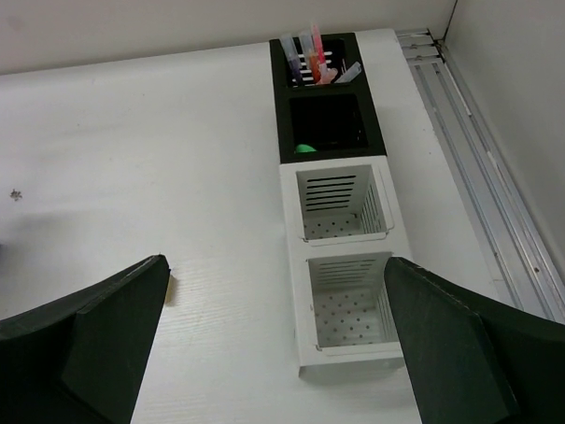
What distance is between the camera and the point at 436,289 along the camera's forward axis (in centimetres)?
10.3

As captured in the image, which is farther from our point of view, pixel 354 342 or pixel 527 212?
pixel 527 212

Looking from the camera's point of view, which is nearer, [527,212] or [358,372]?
[358,372]

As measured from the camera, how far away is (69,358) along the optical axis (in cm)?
8.1

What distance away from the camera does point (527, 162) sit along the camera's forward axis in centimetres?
51.6

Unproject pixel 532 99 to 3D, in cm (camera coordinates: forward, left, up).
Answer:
(49.3, -33.4, 15.0)

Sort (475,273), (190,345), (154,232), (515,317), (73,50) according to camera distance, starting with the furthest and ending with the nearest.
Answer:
(73,50) > (154,232) > (475,273) > (190,345) > (515,317)

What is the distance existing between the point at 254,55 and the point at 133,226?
13.93 inches

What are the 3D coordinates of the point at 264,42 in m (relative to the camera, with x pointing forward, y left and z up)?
(0.643, 0.031, 0.297)

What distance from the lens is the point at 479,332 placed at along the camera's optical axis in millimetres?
79

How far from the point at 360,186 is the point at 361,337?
15.8 cm

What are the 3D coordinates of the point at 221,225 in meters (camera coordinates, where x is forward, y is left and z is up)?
(0.478, 0.079, -0.018)

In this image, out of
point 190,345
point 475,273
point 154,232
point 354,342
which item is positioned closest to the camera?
point 354,342

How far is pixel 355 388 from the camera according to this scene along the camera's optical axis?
383mm

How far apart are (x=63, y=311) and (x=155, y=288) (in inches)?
1.98

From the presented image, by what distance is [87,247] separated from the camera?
0.471 m

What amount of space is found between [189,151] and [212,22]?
0.237m

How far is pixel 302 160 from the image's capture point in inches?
14.38

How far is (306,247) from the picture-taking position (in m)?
0.322

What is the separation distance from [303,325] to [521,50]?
0.486 m

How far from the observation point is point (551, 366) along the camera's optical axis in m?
0.059

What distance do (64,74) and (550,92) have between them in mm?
738
